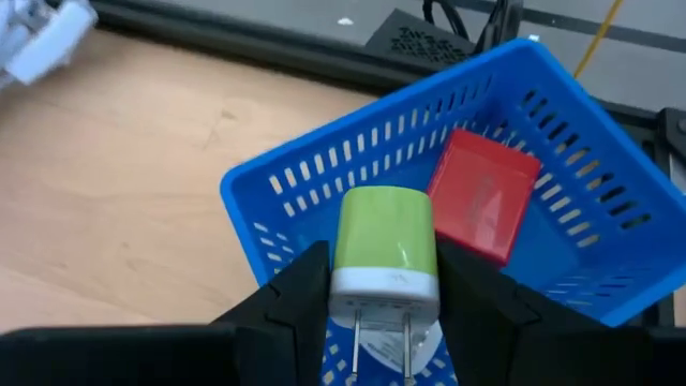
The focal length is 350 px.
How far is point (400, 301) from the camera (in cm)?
8.2
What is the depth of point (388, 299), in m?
0.082
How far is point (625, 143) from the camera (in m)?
0.133
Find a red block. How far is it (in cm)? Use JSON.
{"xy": [483, 210], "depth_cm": 15.4}
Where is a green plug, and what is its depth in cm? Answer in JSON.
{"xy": [387, 254], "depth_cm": 8.6}
